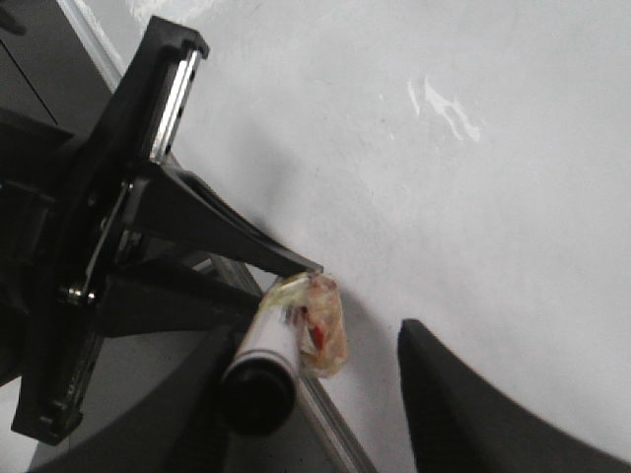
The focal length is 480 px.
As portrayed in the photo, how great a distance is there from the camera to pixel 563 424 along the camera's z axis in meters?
0.180

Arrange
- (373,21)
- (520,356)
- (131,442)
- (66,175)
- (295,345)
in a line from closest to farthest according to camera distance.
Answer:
(131,442) < (295,345) < (66,175) < (520,356) < (373,21)

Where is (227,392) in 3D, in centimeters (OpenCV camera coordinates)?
(-1.8, 3.2, 9.3)

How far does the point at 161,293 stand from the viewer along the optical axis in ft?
0.570

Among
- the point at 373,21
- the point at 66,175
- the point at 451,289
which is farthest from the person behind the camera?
the point at 373,21

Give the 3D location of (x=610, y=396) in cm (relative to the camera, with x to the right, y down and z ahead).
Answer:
(10.2, 6.0, 17.0)

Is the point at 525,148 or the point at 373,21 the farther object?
the point at 373,21

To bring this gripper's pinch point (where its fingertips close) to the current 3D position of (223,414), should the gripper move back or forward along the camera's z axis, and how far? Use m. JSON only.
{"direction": "back", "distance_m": 0.024}

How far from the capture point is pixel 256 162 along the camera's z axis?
1.011 feet

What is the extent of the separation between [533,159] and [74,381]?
0.199m

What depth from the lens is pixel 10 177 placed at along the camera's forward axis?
16.2cm

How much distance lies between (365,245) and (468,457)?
6.88 inches

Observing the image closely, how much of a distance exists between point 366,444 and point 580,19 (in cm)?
21.0

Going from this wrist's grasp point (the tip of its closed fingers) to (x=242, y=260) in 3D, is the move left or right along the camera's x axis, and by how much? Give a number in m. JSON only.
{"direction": "left", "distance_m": 0.029}

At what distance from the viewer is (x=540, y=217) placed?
188 mm

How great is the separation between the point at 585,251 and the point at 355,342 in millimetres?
116

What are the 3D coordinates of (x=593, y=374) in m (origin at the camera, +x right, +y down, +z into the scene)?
(0.098, 0.053, 0.174)

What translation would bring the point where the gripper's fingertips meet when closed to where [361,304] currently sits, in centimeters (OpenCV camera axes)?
(2.1, 0.8, 12.7)

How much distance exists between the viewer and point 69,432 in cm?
19.8

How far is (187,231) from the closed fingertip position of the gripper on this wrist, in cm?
7.6

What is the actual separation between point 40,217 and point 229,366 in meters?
0.097

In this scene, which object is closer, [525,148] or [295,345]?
[295,345]

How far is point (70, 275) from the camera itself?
0.169m

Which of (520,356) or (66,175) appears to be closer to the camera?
(66,175)

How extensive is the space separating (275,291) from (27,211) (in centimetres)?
8.4

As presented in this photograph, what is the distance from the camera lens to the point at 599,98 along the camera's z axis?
17.6 centimetres

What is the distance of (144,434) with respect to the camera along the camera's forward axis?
7.0 centimetres
